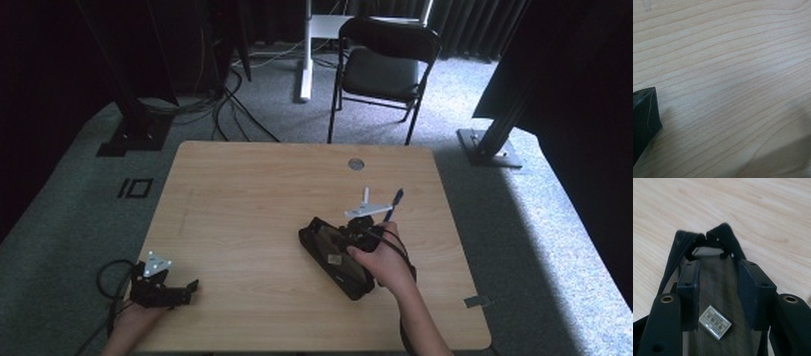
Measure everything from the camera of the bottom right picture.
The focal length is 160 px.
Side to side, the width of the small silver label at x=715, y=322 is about 3.2 cm.
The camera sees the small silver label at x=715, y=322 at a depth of 18.2 cm.
